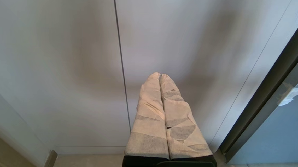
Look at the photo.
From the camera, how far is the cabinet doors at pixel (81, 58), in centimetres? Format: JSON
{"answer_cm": 55.0}
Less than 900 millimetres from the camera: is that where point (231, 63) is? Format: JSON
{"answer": true}
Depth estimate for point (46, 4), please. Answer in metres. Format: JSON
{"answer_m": 0.430}
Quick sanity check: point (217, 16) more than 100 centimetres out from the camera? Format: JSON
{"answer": false}
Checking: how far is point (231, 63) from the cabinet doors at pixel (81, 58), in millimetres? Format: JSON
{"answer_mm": 504}
